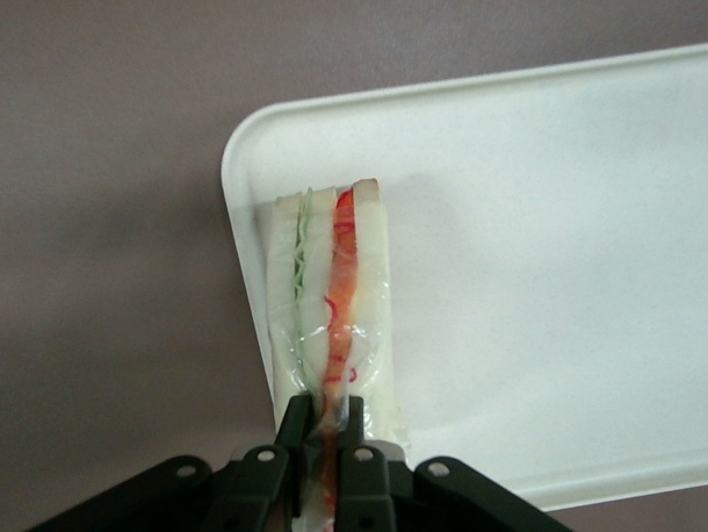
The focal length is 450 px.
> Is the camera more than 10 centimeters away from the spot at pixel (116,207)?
yes
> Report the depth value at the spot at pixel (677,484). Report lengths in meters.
0.30 meters
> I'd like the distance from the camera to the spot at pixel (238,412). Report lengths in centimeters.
27 centimeters
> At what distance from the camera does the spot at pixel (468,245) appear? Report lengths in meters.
0.25 meters
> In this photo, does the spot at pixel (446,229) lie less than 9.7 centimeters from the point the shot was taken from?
no
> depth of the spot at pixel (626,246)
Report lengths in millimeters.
252 millimeters
